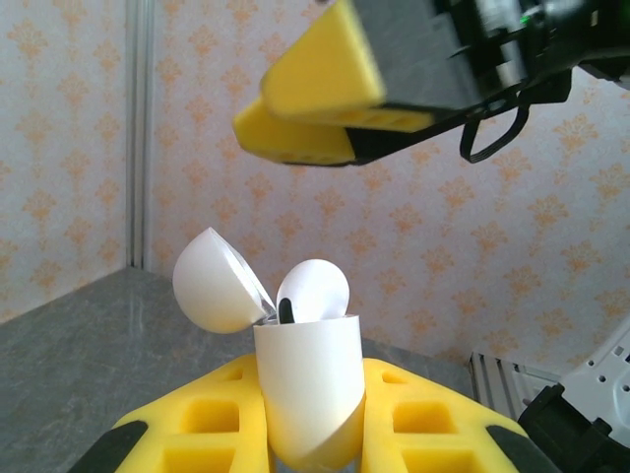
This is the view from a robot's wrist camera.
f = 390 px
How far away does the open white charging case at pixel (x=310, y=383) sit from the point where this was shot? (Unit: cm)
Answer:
6.7 centimetres.
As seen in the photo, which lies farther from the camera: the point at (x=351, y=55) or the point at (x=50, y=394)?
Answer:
The point at (x=50, y=394).
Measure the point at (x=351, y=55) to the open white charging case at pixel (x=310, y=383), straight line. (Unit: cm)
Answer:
9.9 centimetres.
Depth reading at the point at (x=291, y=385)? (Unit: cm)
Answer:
6.7 centimetres.
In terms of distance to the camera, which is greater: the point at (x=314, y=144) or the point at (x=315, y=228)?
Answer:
The point at (x=315, y=228).
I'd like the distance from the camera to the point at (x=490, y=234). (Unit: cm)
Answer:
64.8 centimetres.
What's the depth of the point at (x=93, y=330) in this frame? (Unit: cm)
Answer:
59.9 centimetres.
